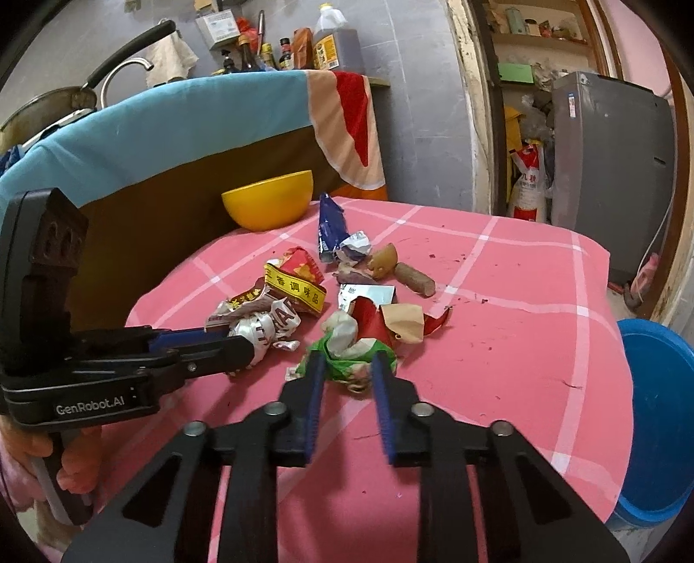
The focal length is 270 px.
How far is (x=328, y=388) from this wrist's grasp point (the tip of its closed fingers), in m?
0.021

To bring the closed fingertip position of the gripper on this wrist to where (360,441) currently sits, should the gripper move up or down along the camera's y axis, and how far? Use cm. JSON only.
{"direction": "down", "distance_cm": 3.5}

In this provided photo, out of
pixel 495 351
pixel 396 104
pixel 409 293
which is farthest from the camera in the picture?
pixel 396 104

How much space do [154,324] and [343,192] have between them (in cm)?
45.3

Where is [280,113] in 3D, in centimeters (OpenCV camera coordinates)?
(-10.5, -29.1, 36.5)

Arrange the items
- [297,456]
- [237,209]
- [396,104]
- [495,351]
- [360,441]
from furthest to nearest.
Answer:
[396,104] → [237,209] → [495,351] → [360,441] → [297,456]

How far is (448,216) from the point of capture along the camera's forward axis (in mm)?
315

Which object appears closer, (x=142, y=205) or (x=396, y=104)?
(x=142, y=205)

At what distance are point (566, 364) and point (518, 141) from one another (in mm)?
1573

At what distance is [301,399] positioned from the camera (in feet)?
0.279

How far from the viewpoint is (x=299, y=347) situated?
0.558 ft

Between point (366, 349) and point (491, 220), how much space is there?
261mm

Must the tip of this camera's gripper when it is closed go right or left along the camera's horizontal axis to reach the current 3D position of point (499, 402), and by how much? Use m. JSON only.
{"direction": "right", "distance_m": 0.076}

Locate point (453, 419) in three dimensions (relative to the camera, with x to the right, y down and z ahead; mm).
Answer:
(33, 40, 69)

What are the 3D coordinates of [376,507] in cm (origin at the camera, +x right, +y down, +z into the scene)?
(1.4, 9.1, 8.3)

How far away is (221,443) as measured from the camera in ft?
0.206

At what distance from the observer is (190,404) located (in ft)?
0.477

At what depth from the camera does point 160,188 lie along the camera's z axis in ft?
0.867

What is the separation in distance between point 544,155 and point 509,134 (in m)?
0.240

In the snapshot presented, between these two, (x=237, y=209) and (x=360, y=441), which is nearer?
(x=360, y=441)

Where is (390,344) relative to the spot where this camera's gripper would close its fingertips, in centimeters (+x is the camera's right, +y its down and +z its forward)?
(2.3, -0.8, 0.7)

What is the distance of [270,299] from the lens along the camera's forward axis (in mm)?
160

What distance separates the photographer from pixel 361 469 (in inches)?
3.88

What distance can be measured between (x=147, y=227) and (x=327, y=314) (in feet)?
0.888

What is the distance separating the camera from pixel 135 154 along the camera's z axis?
0.682 ft

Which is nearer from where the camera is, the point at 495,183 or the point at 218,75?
the point at 218,75

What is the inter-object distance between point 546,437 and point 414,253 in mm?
206
